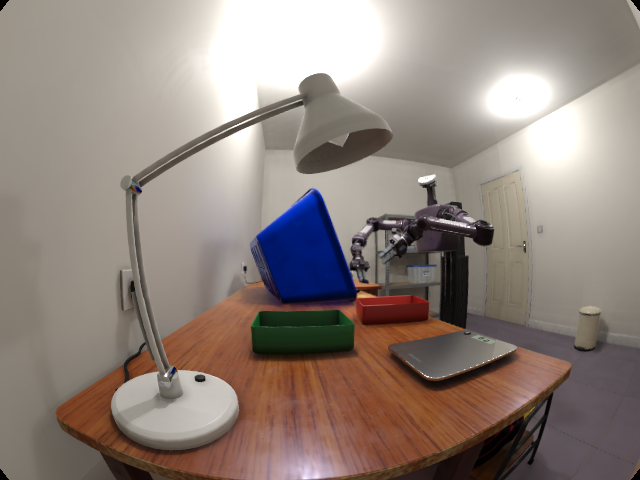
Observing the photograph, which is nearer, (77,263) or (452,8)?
(77,263)

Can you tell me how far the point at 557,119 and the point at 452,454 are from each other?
128.96 inches

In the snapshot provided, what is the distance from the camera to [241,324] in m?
0.633

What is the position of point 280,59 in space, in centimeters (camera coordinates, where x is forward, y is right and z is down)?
(151.7, -32.1, -146.6)

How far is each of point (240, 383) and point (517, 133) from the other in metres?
3.647

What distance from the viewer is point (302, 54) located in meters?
1.473

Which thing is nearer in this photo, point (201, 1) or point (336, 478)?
point (336, 478)

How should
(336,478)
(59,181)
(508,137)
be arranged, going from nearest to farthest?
(336,478) → (59,181) → (508,137)

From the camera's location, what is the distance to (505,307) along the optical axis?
8.020 ft

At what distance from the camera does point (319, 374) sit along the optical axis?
346 millimetres

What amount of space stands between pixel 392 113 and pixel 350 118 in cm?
254.0

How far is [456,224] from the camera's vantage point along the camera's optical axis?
3.007 feet

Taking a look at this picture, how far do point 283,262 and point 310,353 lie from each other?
20.79 inches

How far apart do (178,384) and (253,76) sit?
2160 mm

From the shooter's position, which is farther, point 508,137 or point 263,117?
point 508,137

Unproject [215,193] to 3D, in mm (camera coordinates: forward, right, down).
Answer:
(1035, -495, -220)

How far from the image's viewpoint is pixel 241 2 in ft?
2.681

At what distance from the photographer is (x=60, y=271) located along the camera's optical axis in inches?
7.59

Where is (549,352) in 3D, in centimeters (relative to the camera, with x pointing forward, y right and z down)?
(123.6, 207.2, 101.6)

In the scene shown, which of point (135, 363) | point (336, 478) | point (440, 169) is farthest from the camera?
point (440, 169)

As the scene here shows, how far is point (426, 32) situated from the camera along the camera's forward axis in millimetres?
1121

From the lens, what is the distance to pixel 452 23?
3.178ft

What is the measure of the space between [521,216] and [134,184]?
3454mm
